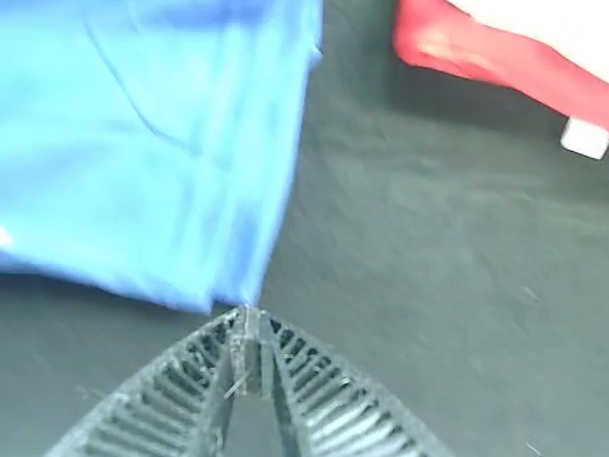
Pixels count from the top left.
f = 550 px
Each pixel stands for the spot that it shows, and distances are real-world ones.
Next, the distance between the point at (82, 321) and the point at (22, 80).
9.8 centimetres.
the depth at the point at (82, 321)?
20.7 centimetres.
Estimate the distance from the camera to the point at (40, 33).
21.4 centimetres.
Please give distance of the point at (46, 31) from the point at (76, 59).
1.6 centimetres.
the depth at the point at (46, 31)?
21.5 centimetres.
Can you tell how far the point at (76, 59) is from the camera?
21.5 centimetres.
